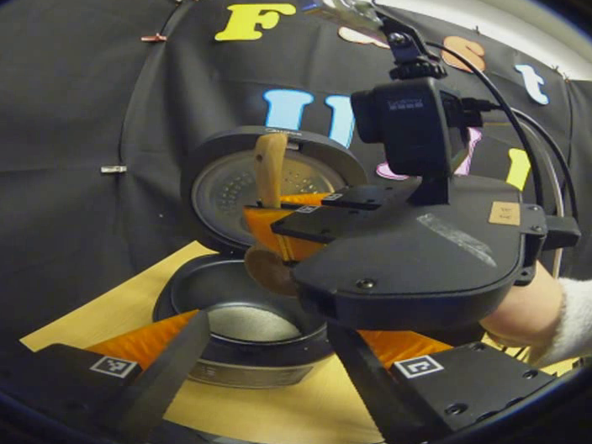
how far away is the spot at pixel 118,223 from the camera in this shot
I need it in cm.
Approximately 98.4 cm.

how far away is the spot at pixel 150,107 from the camera in this shot
I need it in cm.
Approximately 82.1 cm.

how far away is the spot at pixel 140,44 from the camera in this shot
I need it in cm.
Approximately 69.9 cm.

how far away is the spot at pixel 315,386 from the camera in this shot
I need it in cm.
Approximately 30.7 cm.

how far away is the spot at pixel 303,96 from the camera in this shot
I need it in cm.
Approximately 79.9 cm.

how far away is the spot at pixel 144,245 from the camera in this shot
I need it in cm.
Approximately 105.0 cm.

How far is the spot at pixel 214,170 located from the spot at pixel 303,96 in cm?
Approximately 65.2 cm.

